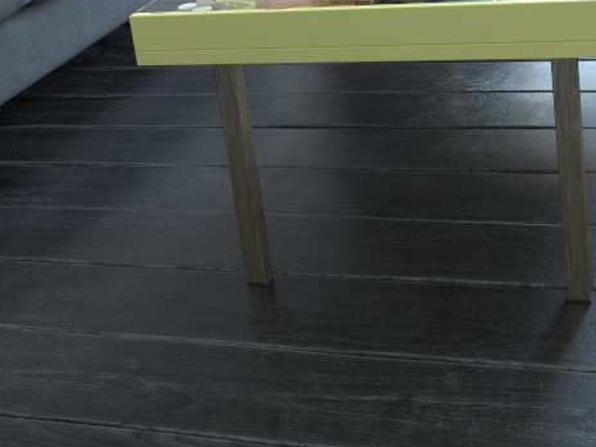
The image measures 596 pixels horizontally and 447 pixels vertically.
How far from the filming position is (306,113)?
211 cm

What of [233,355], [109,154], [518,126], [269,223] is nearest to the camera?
[233,355]

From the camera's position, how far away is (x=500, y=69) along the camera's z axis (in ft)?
7.23

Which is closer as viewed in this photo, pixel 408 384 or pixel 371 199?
pixel 408 384

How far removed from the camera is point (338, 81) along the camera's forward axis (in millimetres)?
2260

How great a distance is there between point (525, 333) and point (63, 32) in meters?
1.32

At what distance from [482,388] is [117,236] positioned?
26.8 inches

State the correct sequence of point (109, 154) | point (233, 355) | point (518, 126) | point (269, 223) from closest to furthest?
point (233, 355)
point (269, 223)
point (518, 126)
point (109, 154)

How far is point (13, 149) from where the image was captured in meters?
2.15

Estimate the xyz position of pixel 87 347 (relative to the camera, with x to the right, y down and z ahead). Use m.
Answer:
(-0.26, 0.15, 1.47)

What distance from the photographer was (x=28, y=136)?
2.20 meters

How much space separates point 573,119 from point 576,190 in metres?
0.09

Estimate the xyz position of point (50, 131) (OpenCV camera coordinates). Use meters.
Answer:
(-0.49, -0.18, 2.21)

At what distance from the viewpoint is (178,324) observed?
58.8 inches

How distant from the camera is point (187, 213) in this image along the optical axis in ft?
5.85

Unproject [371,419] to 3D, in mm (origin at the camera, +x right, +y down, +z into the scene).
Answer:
(78, 205, 1262)

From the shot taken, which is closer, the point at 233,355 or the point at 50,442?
the point at 50,442

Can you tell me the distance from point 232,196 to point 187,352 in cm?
45

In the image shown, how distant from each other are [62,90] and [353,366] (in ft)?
4.30

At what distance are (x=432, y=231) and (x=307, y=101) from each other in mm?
618

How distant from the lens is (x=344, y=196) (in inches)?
69.7

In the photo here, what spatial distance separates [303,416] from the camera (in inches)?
50.5

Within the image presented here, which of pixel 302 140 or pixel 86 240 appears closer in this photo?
pixel 86 240
